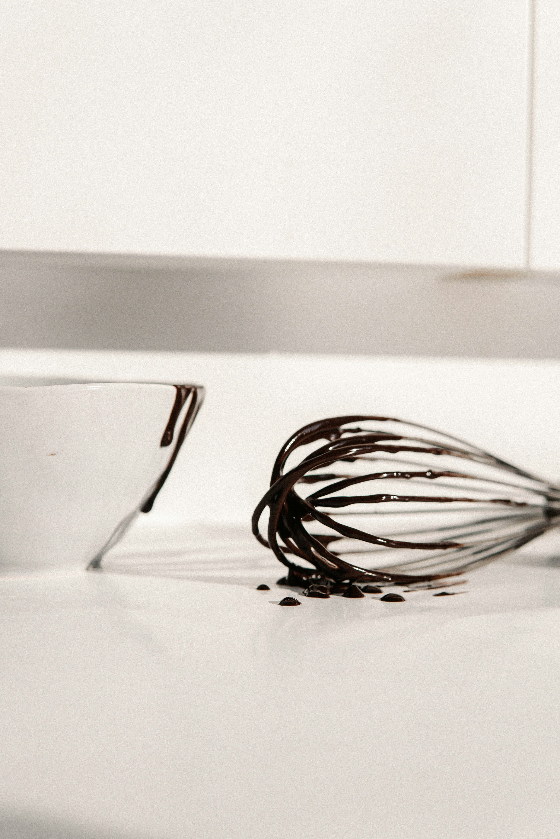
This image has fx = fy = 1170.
The distance separating the spot at pixel 557,177 and the melted chocolate located at 170,431 is roughly 211 mm.
From where the picture was taken, the spot at pixel 557,177 is about 518 mm away.
The melted chocolate located at 170,431 sits 448 mm from the camera.
The distance between the lens and the spot at pixel 132,470 is 439 mm.
The spot at pixel 28,77 is at a depth of 482 mm.
The spot at pixel 28,77 and the spot at pixel 286,96 sit about 108 mm from each other.
Seen from the camera, the spot at pixel 286,96 lies at a depth of 497 mm.
